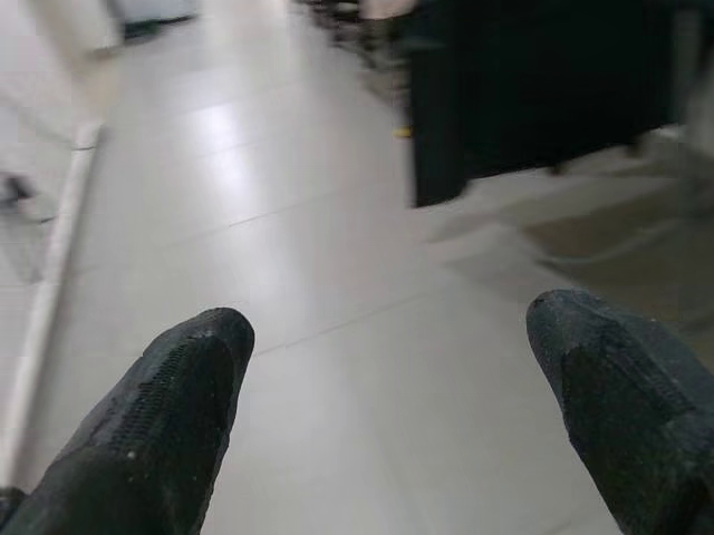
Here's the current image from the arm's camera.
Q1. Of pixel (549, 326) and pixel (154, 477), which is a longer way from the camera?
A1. pixel (549, 326)

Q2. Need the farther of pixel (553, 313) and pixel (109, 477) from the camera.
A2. pixel (553, 313)

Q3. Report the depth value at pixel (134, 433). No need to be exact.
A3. 6 centimeters

